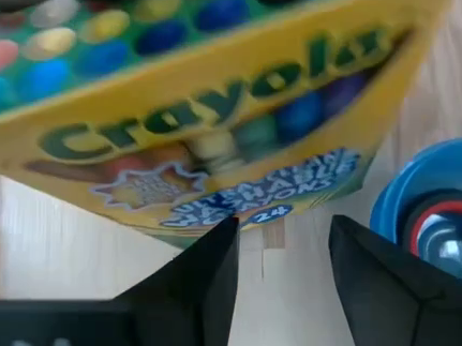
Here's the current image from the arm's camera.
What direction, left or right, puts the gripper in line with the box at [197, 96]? Left.
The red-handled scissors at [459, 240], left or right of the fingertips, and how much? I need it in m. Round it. 0.06 metres to the right.
